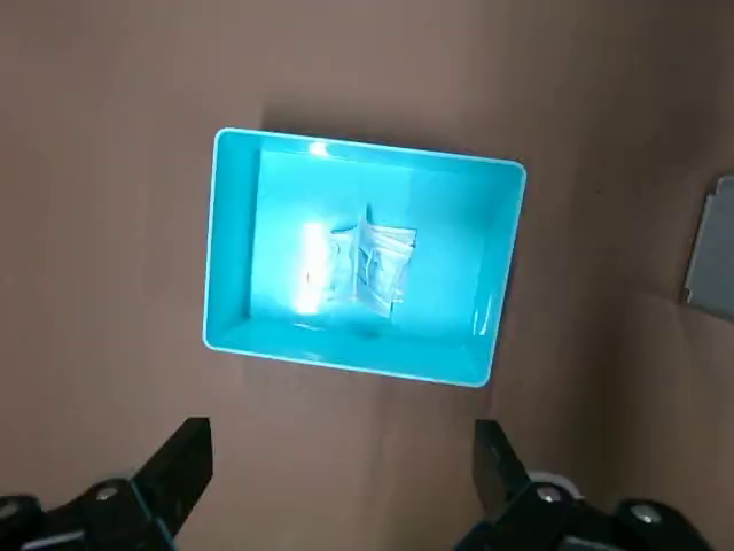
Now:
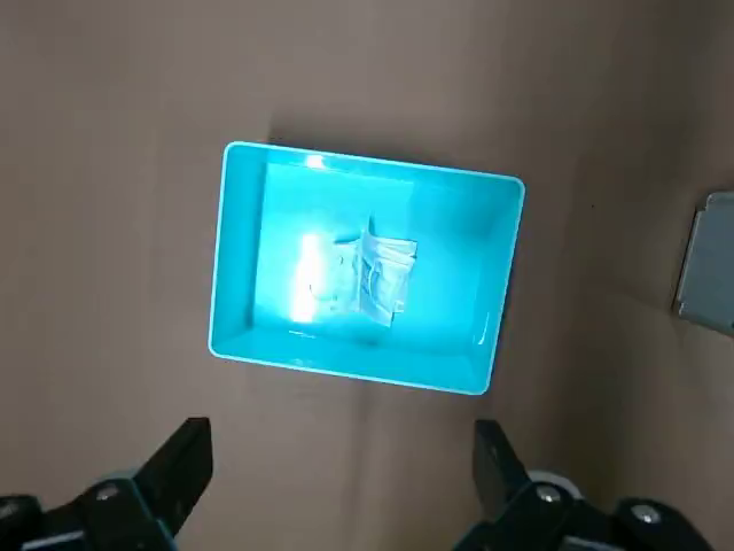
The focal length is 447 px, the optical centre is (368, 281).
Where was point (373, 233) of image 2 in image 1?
[370, 221]
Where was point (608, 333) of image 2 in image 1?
[613, 322]
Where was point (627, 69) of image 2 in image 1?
[634, 47]
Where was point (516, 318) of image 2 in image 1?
[518, 308]
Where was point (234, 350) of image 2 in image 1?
[230, 343]
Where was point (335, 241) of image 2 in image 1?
[332, 230]
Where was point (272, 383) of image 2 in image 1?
[270, 376]
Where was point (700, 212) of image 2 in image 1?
[710, 197]
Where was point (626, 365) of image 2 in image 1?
[632, 355]
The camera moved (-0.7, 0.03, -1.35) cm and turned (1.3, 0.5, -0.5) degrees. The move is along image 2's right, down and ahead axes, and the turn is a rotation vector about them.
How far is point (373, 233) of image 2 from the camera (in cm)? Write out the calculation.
Same point in image 1: (370, 221)
Lens distortion: small
Corrected for the turn = (370, 221) rotated by (-1.3, -0.5, 0.5) degrees = (367, 231)
Disparity in x = 367 - 373 = -6 px, too small to triangulate
Depth ≈ 57.9 cm
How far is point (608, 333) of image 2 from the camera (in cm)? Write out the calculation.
Same point in image 1: (613, 322)
Lens distortion: small
Corrected for the turn = (613, 322) rotated by (-1.3, -0.5, 0.5) degrees = (608, 334)
Disparity in y = 334 - 333 = 1 px, too small to triangulate
Depth ≈ 58.2 cm
